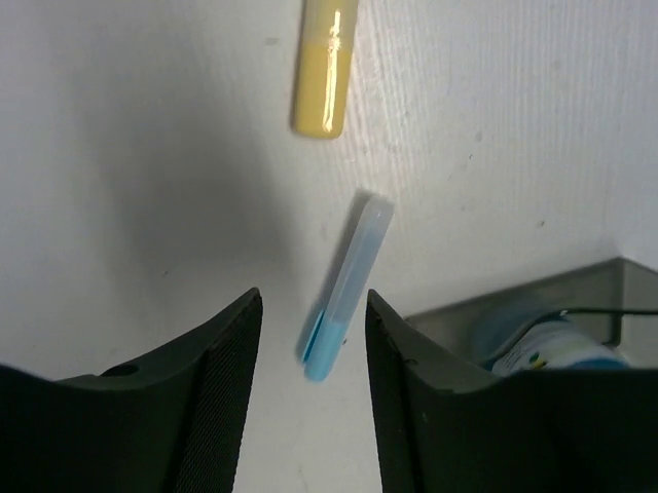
- fingertips to the orange-capped highlighter seen at 330,20: 0.129 m
